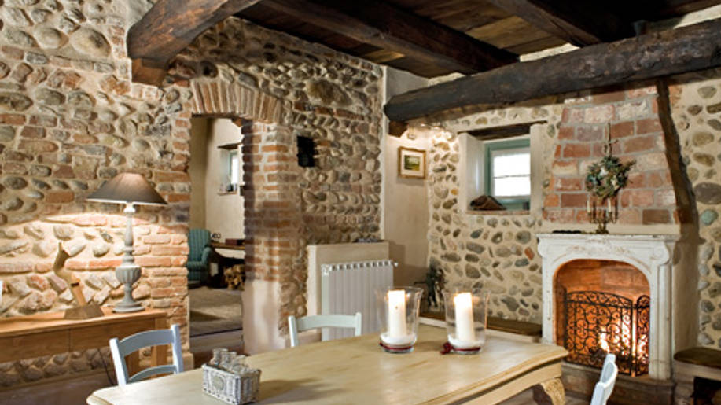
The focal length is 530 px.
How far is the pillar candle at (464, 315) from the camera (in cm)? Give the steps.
Edge pixels: (463, 292), (467, 345)
True size ≈ 22.7 cm
Size in pixels = √((467 − 463)² + (345 − 292)²) = 53 px
Depth = focal length × true size ÷ size in pixels = 530 × 22.7 ÷ 53 = 227.0 cm
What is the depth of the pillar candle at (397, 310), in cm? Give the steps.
Edge pixels: (396, 289), (397, 337)
True size ≈ 20.4 cm
Size in pixels = √((397 − 396)² + (337 − 289)²) = 48 px
Depth = focal length × true size ÷ size in pixels = 530 × 20.4 ÷ 48 = 225.2 cm
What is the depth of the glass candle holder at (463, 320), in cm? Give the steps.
Edge pixels: (465, 288), (465, 353)
True size ≈ 27.8 cm
Size in pixels = 353 − 288 = 65 px
Depth = focal length × true size ÷ size in pixels = 530 × 27.8 ÷ 65 = 226.7 cm
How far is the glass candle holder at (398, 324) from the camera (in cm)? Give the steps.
Edge pixels: (400, 287), (400, 353)
True size ≈ 27.7 cm
Size in pixels = 353 − 287 = 66 px
Depth = focal length × true size ÷ size in pixels = 530 × 27.7 ÷ 66 = 222.4 cm
